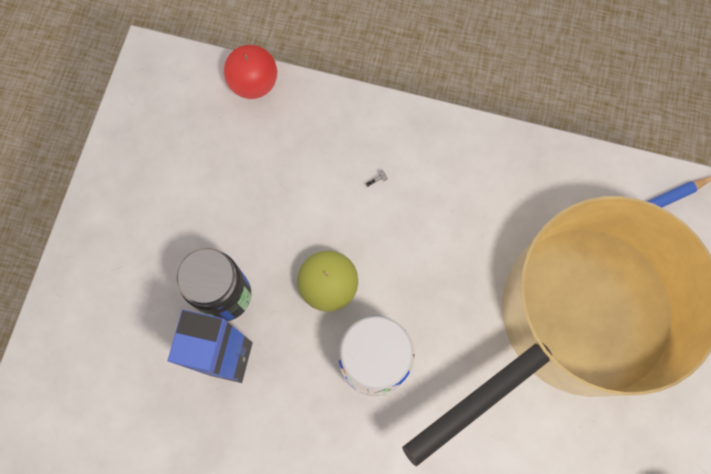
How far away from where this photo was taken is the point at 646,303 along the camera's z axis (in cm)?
83.3

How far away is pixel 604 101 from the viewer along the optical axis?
176.8cm

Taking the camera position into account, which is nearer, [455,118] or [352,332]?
[352,332]

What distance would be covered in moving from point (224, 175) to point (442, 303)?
299 mm

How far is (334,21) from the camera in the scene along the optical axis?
5.982ft

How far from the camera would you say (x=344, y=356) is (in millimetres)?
710

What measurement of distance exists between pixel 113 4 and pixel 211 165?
1.162 meters

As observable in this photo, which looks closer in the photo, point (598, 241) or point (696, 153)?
point (598, 241)

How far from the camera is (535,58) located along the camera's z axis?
1797mm

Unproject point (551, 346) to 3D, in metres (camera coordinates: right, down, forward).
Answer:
(0.220, 0.123, 0.821)

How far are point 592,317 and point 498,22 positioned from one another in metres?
1.177

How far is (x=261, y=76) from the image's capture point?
853 millimetres

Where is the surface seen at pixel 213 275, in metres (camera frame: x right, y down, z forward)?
(-0.142, 0.038, 0.732)

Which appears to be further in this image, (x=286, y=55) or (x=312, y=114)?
(x=286, y=55)

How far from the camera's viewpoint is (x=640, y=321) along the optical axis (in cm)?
82.8

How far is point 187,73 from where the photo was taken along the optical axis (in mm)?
910

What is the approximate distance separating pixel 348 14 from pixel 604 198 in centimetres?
122.8
